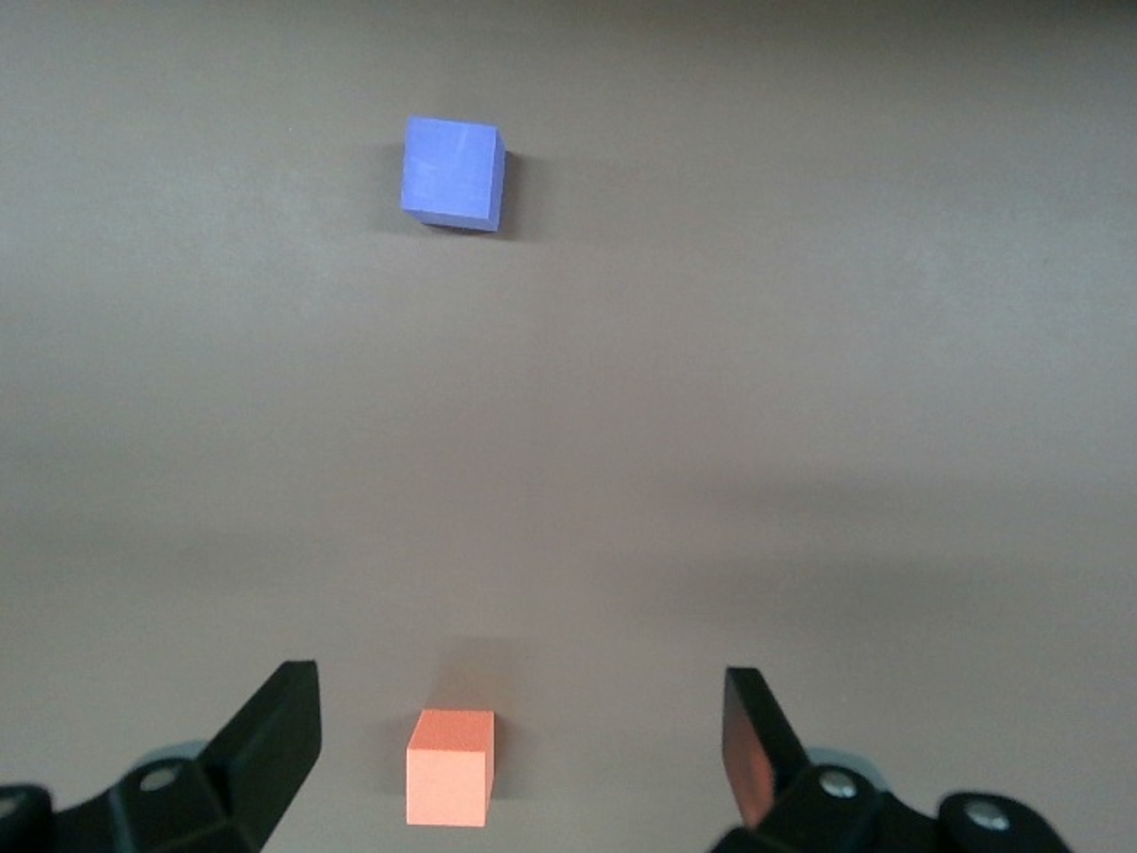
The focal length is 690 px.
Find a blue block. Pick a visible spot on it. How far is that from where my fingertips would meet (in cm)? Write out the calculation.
Where the fingertips would meet: at (527, 679), depth ≈ 16.4 cm
Blue block: at (455, 159), depth ≈ 45.7 cm
Forward = object depth − fingertip depth = 45.7 − 16.4 = 29.3 cm
Right of the fingertips ≈ -6.8 cm
Down from the fingertips ≈ -24.0 cm
Distance = √(forward² + right² + down²) = √(29.3² + (-6.8)² + (-24.0)²) = 38.5 cm
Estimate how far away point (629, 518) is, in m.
0.555
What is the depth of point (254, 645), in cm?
56.9
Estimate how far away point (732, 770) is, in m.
0.139
